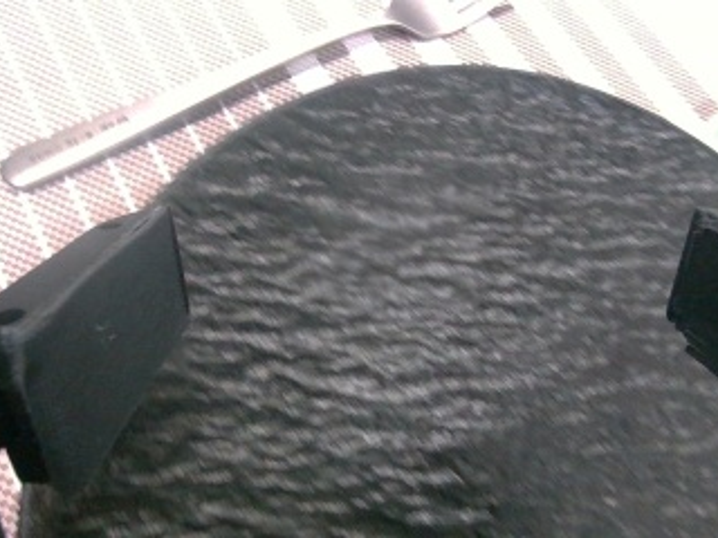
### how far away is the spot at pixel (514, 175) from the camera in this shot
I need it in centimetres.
Approx. 14cm.

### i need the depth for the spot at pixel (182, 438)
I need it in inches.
Approx. 5in.

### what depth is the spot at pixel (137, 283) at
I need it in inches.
Approx. 3in.

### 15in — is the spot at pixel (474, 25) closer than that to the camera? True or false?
True.

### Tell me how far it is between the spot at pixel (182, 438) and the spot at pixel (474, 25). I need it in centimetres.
Approx. 16cm.

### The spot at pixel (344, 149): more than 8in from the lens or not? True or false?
False.

